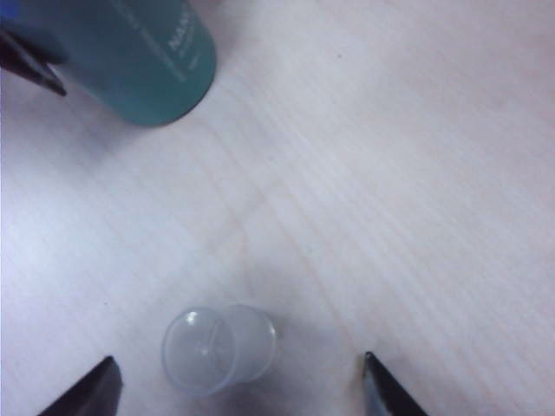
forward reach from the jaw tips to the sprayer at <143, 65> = 2.3 in
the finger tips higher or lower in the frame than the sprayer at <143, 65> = lower
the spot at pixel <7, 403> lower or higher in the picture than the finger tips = lower
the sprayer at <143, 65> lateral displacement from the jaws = 1.3 in to the left
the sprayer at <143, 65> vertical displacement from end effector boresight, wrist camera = 2.2 in up
